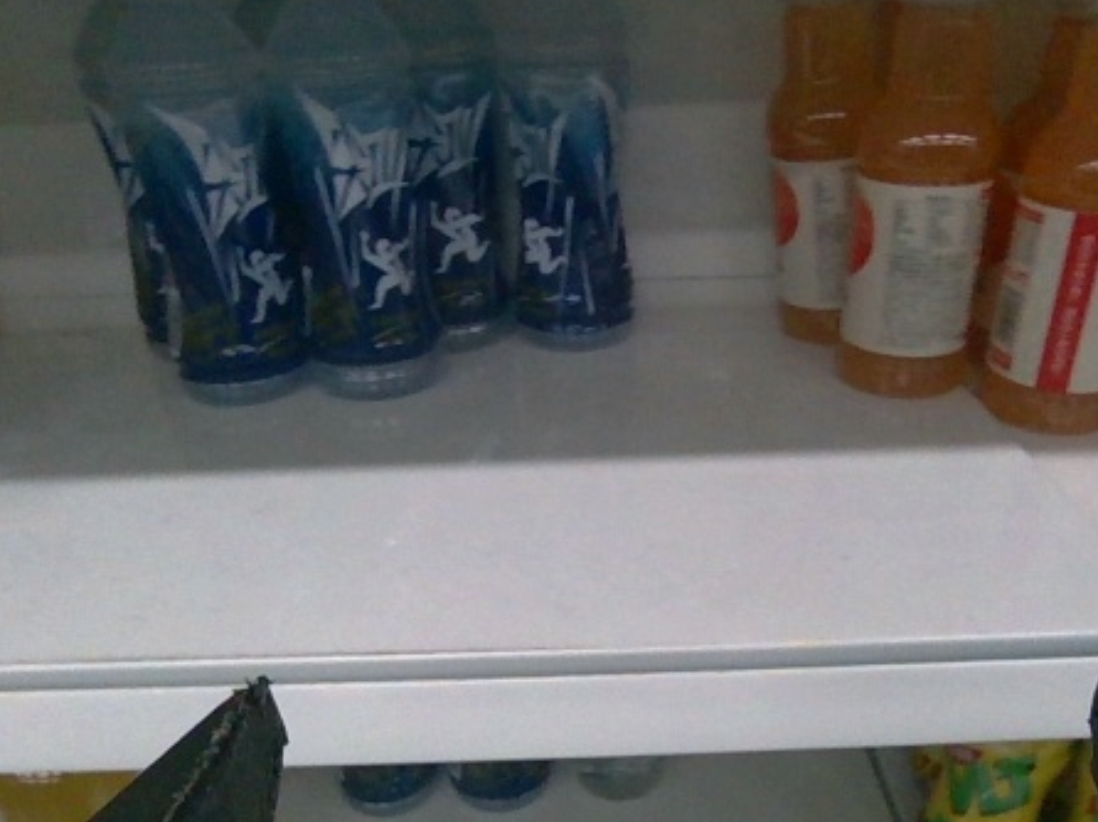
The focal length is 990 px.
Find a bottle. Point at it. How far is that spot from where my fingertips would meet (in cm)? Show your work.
Where the fingertips would meet: at (677, 733), depth ≈ 10.0 cm
Bottle: at (931, 136), depth ≈ 43.1 cm
Ahead = object depth − fingertip depth = 43.1 − 10.0 = 33.1 cm
Right of the fingertips ≈ 14.1 cm
Down from the fingertips ≈ -18.7 cm
Distance = √(ahead² + right² + down²) = √(33.1² + 14.1² + (-18.7)²) = 40.5 cm
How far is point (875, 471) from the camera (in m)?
0.427
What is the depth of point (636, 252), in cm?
58.5
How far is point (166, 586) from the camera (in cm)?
36.3
